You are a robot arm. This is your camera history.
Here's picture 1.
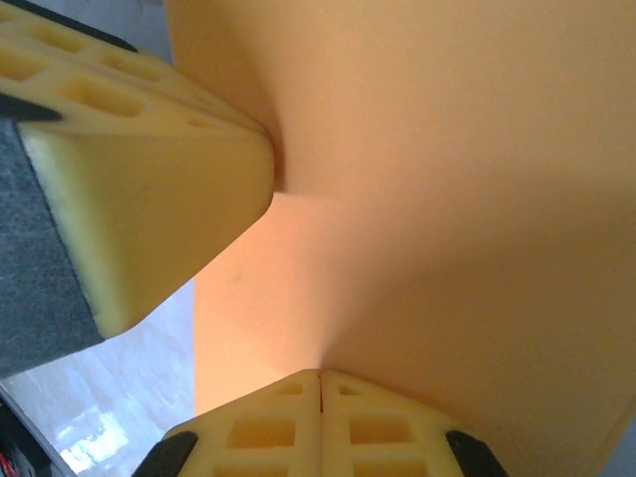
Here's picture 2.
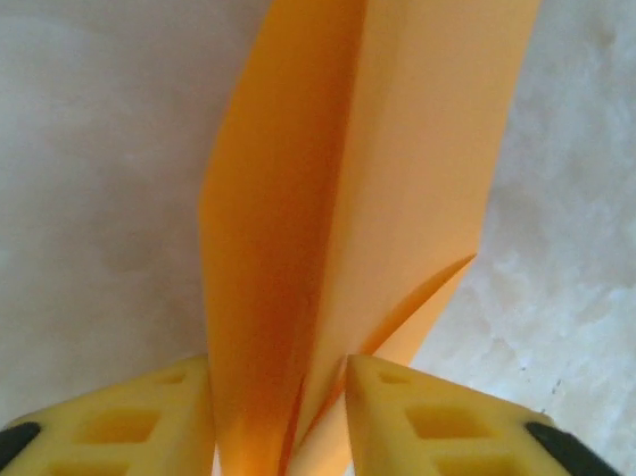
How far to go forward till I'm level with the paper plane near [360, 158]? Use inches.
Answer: 1.3
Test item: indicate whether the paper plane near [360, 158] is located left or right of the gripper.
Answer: right
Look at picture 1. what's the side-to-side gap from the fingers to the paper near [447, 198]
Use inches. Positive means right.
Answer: +0.8
